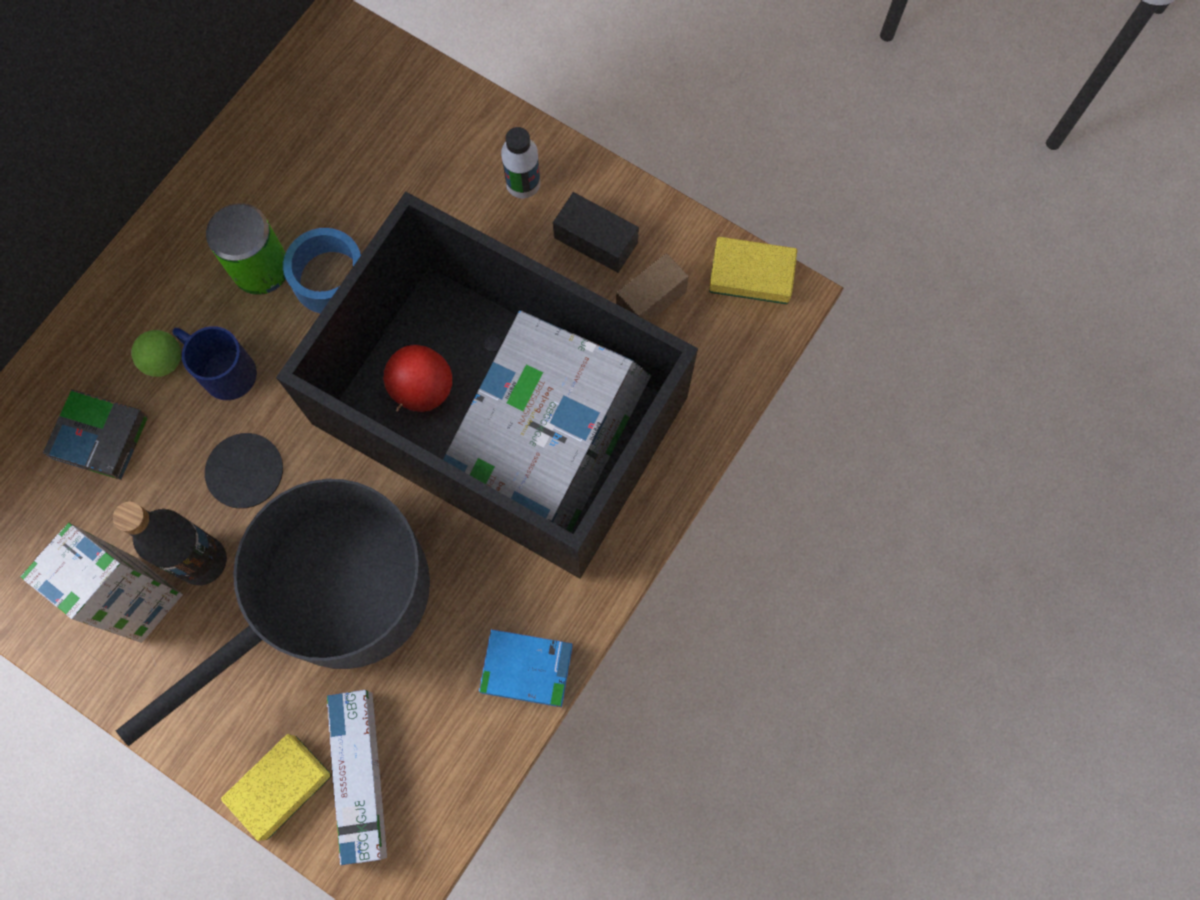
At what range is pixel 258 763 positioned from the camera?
1.33m

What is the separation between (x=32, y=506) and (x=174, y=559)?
0.28 metres

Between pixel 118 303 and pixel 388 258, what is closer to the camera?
pixel 388 258

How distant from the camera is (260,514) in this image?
1.32 m

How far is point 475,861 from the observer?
6.289 feet

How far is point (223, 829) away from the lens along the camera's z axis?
76.00 inches

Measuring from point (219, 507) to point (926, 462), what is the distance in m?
1.22

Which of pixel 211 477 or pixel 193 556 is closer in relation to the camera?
pixel 193 556

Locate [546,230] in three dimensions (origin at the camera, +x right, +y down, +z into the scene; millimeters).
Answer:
(-68, -281, 1543)

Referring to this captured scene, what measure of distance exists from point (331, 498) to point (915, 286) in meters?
1.24

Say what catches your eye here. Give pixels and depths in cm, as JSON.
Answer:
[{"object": "mug", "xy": [215, 359], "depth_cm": 149.0}, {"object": "pot", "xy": [316, 586], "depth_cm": 141.1}]

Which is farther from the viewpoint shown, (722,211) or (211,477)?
(722,211)

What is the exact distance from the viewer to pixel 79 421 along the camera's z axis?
1441 mm

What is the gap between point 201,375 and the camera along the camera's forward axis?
4.838 feet

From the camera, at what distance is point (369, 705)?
4.433 feet

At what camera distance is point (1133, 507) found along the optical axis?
6.816 feet

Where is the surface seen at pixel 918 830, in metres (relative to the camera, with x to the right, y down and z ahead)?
(0.510, 0.609, 1.930)

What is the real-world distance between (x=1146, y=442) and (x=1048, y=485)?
0.20 m
